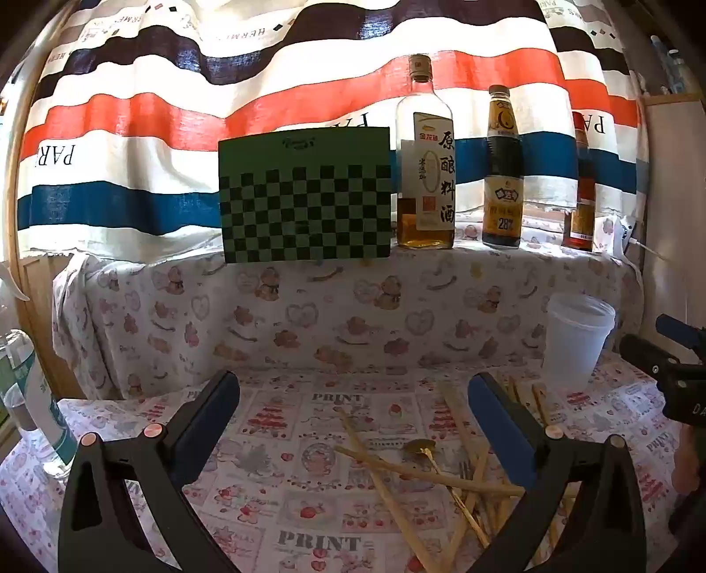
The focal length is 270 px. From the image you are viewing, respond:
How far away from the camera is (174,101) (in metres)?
0.24

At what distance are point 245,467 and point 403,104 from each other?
40.6 cm

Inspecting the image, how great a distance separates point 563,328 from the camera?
0.764 ft

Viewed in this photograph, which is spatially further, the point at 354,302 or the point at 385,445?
the point at 354,302

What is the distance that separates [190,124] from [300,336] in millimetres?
330

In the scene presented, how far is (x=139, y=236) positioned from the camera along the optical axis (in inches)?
10.82

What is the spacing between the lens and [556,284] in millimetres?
304

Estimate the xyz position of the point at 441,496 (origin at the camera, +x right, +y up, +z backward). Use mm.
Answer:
(67, -149, -151)

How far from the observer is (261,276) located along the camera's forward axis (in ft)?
0.94

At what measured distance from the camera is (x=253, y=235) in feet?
0.84

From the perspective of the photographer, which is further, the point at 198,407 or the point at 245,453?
the point at 245,453

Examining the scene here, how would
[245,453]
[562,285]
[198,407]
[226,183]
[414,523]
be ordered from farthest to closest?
[562,285]
[226,183]
[245,453]
[414,523]
[198,407]

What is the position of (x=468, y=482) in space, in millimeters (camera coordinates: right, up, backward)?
(91, -146, -159)

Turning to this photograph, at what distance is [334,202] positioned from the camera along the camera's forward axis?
0.25m

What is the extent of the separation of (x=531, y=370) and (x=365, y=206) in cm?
29.8

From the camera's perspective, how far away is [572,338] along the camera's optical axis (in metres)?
0.22

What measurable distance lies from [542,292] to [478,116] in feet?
0.87
